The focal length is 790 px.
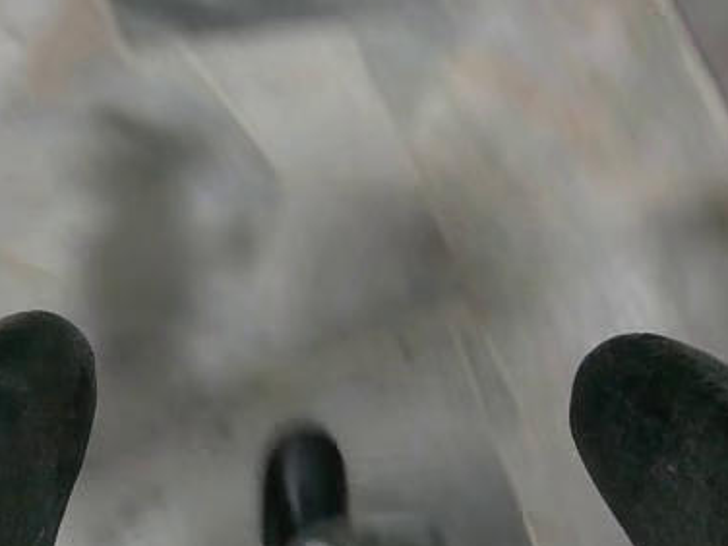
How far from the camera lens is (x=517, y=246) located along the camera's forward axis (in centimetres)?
69.0

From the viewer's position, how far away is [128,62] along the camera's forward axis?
66.9cm

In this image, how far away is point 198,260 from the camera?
25.46 inches

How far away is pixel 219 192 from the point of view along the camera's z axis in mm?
660

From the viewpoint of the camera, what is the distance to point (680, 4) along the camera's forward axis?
748 mm

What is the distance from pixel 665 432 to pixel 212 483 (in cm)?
57.2

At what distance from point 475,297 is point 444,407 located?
3.82 inches

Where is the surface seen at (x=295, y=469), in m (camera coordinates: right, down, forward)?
(-0.054, 0.153, 0.603)

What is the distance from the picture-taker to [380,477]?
63.6 cm

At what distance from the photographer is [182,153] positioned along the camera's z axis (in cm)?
66.2

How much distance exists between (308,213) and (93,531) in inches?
12.27

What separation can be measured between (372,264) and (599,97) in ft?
0.842

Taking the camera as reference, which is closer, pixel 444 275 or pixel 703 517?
pixel 703 517

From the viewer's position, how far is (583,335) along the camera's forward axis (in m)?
0.683

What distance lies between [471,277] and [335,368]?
0.458 ft

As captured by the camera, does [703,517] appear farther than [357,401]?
No

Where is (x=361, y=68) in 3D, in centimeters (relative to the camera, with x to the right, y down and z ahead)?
(-0.4, -18.0, 70.2)

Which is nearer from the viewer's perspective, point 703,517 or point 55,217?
point 703,517

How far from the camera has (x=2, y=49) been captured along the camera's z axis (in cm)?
66.0

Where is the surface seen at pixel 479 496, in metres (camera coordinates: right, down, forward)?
(0.092, 0.183, 0.646)

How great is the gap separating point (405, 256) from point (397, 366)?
0.094m
